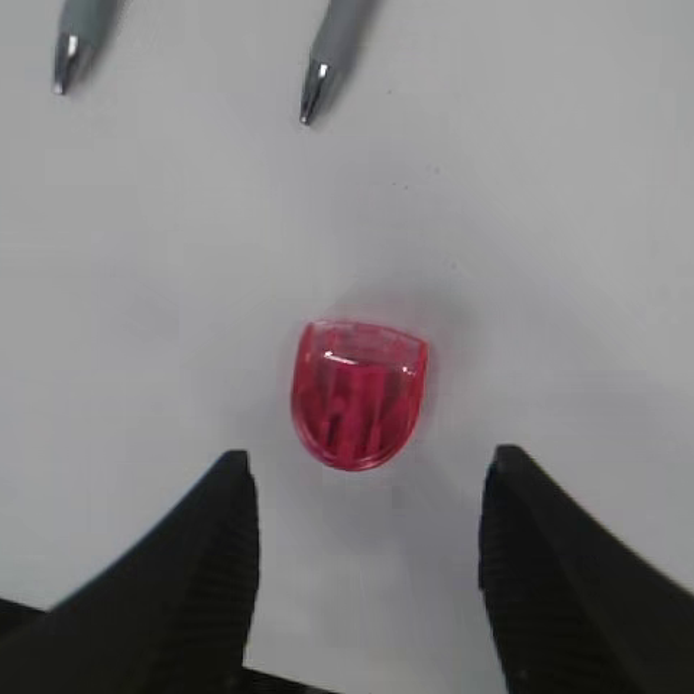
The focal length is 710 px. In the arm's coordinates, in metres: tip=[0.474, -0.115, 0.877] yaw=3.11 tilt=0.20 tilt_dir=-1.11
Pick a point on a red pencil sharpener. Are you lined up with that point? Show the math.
Red pencil sharpener: at (357, 395)
Going straight down, the gripper lands at: (386, 339)
Error right in the image ≈ -0.008 m
Error up in the image ≈ -0.015 m
Image right, in the arm's axes = (cos(yaw), sin(yaw)) = (cos(3.11), sin(3.11)) = (-1.000, 0.032)
Image up, in the arm's axes = (-sin(yaw), cos(yaw)) = (-0.032, -1.000)
Move = error right × image right + error up × image up = -0.008 × (-1.000, 0.032) + (-0.015) × (-0.032, -1.000) = (0.008, 0.015) m
Goal = tip + move = (0.474, -0.115) + (0.008, 0.015) = (0.482, -0.100) m
Distance to move = √(0.008² + 0.015²) = 0.017 m
Lined up (within 0.02 m)? 0.017 < 0.02, so yes
